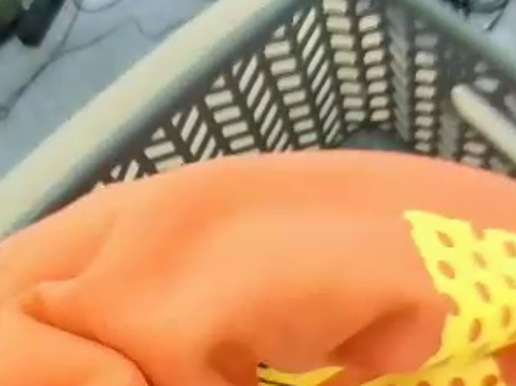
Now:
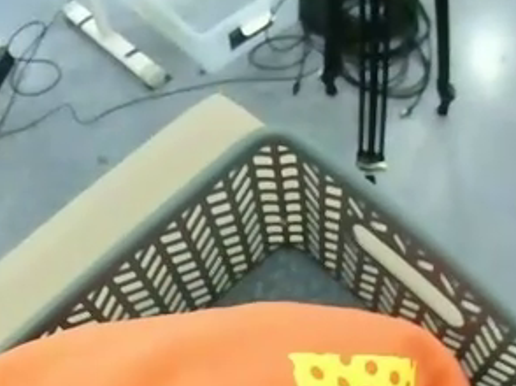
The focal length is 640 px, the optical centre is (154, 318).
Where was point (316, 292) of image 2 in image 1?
hidden
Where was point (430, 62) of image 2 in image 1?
out of view
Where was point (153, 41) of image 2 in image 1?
out of view
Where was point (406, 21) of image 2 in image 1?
out of view
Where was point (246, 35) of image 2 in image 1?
out of view
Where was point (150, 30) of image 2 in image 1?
out of view
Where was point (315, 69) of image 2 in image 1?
out of view
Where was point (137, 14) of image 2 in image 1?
out of view
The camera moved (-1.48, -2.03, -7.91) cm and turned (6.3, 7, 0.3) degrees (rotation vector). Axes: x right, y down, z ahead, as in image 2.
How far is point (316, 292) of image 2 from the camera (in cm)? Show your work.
Match in image 1: hidden, so can't triangulate
Depth by eye: about 43.1 cm
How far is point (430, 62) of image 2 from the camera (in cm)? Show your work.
Match in image 1: out of view, so can't triangulate
Depth by eye: about 150.5 cm
